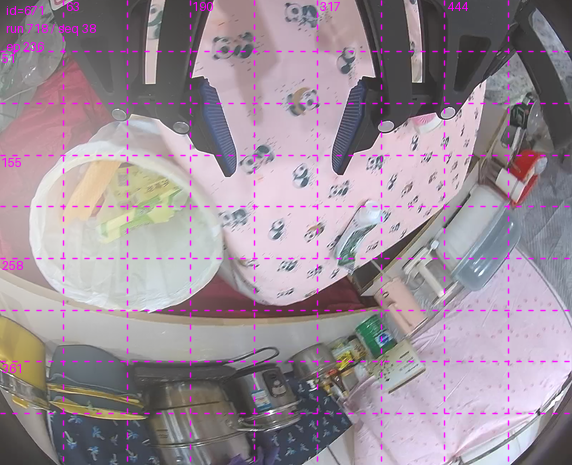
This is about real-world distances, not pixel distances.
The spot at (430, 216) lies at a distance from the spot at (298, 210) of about 482 mm.
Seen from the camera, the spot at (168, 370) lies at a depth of 383 mm.
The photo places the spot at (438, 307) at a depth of 826 mm.
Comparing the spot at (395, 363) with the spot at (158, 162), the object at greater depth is the spot at (395, 363).
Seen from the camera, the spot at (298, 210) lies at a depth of 298 mm.
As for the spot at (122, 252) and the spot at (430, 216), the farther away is the spot at (430, 216).
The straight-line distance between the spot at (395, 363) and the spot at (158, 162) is 1051 mm.
